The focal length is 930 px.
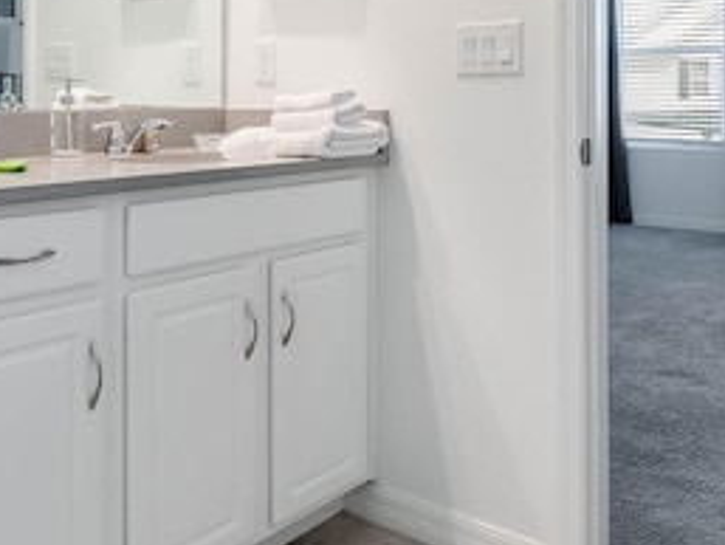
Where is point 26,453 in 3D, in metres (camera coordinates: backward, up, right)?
(-1.51, -0.27, -0.53)

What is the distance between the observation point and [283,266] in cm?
199

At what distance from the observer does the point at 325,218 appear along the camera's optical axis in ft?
6.85

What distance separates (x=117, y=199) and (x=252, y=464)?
2.13 ft

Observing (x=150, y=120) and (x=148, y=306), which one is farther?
(x=150, y=120)

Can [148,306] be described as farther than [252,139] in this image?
No

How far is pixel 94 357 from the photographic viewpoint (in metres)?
1.60

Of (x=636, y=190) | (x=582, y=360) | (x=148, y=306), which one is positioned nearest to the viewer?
(x=148, y=306)

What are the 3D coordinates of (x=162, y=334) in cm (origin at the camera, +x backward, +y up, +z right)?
(-172, -11, -36)

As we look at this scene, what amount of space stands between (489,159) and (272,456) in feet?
2.55

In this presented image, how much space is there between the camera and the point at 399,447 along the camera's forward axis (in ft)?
7.58

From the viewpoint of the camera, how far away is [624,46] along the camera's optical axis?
6.94 m

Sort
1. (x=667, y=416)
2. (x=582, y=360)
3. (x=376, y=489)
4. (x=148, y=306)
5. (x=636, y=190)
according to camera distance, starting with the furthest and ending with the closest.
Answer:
(x=636, y=190), (x=667, y=416), (x=376, y=489), (x=582, y=360), (x=148, y=306)

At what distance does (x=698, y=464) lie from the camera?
2.72 metres

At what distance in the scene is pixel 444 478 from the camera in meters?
2.25

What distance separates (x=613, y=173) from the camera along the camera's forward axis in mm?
7133

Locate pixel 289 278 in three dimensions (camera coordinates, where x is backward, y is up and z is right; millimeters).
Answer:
(-2008, -5, -158)

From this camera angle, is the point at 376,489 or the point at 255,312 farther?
the point at 376,489

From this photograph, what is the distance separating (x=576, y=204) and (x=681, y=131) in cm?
537

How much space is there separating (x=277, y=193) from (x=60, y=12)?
2.48 feet

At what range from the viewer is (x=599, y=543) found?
208 centimetres

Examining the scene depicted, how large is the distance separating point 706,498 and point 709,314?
6.98 ft

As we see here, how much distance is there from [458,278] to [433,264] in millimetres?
72
